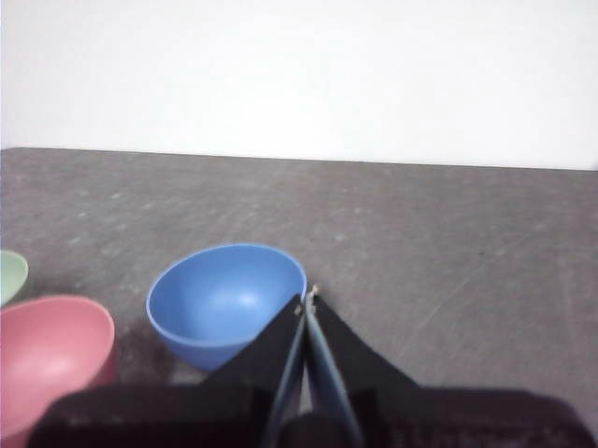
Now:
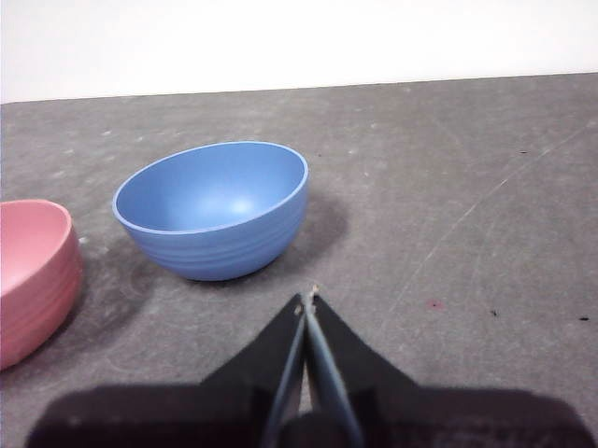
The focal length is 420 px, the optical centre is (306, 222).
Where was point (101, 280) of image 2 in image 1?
[125, 362]
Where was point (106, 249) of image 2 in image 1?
[127, 329]
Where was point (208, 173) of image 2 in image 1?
[221, 268]
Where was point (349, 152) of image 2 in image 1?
[337, 238]
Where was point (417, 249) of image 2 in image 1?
[391, 347]
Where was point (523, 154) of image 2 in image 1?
[481, 255]
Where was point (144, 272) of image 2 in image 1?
[162, 355]
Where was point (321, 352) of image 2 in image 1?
on the gripper
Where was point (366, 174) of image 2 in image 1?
[351, 264]
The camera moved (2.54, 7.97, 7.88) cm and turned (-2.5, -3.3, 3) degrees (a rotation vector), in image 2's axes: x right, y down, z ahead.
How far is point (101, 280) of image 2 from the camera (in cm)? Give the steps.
Match in image 1: (125, 362)
Lens distortion: small
With the camera's turn undone = (125, 362) rotated by (2.5, 3.3, -3) degrees = (162, 347)
Parallax in y = 347 - 280 = 67 px
Pixels from centre = 347 - 222 = 125 px
Depth = (focal length × move down - pixels from centre × move ahead) / parallax = (420 × 7.97 - 125 × 7.88) / 67 = (3347.4 - 985) / 67 = 2362.4 / 67 = 35.3 cm
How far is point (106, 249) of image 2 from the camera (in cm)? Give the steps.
Match in image 1: (127, 329)
Lens distortion: small
With the camera's turn undone = (127, 329) rotated by (2.5, 3.3, -3) degrees = (162, 316)
Parallax in y = 316 - 249 = 67 px
Pixels from centre = 316 - 222 = 94 px
Depth = (focal length × move down - pixels from centre × move ahead) / parallax = (420 × 7.97 - 94 × 7.88) / 67 = (3347.4 - 740.72) / 67 = 2606.68 / 67 = 38.9 cm
